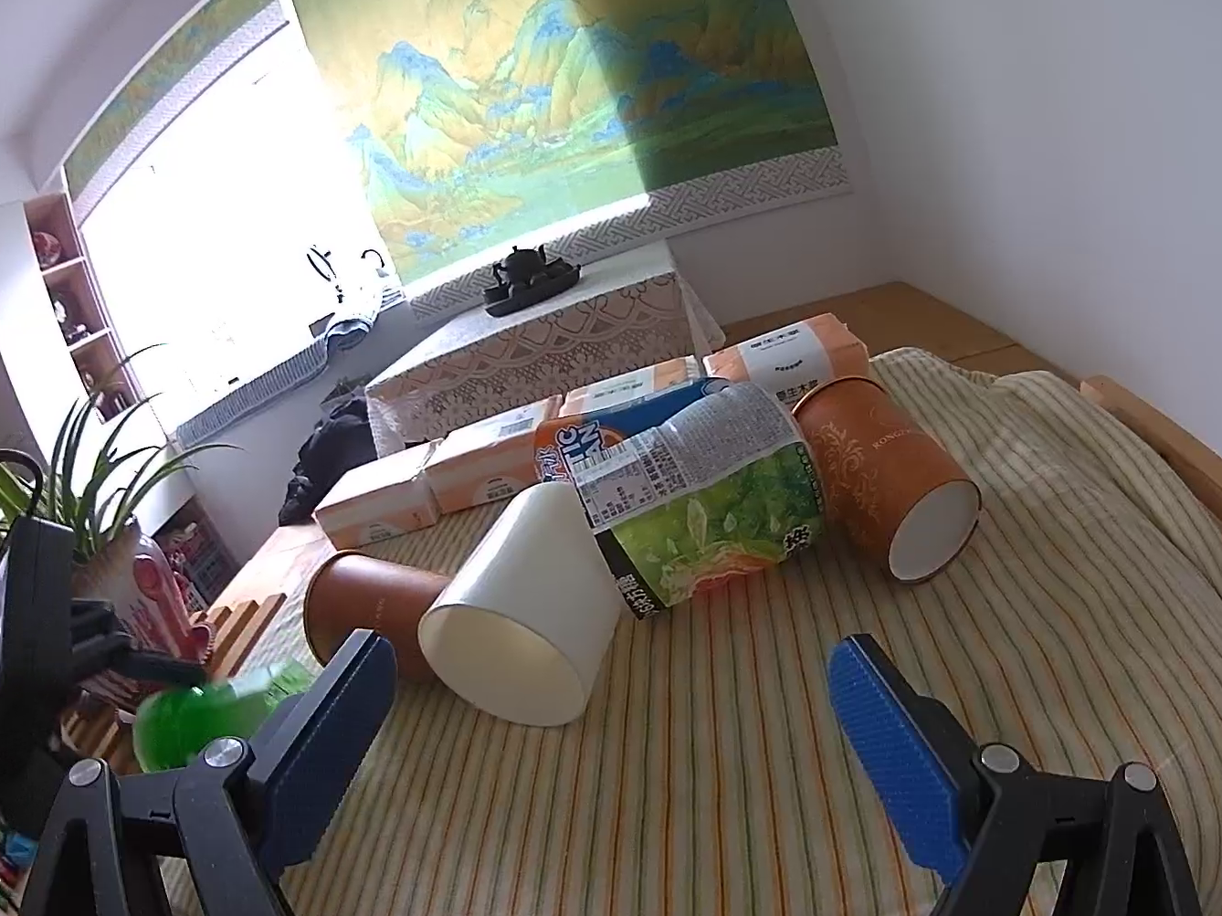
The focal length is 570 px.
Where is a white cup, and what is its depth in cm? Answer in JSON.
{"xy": [518, 634], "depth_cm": 19.5}
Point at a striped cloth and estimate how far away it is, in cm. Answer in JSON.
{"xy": [690, 857], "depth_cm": 15.5}
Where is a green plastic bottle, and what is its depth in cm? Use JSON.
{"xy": [178, 724], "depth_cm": 19.3}
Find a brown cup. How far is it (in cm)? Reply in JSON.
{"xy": [899, 493], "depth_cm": 20.1}
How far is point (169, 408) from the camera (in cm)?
210.6
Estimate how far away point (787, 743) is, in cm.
18.1
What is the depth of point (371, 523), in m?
0.444
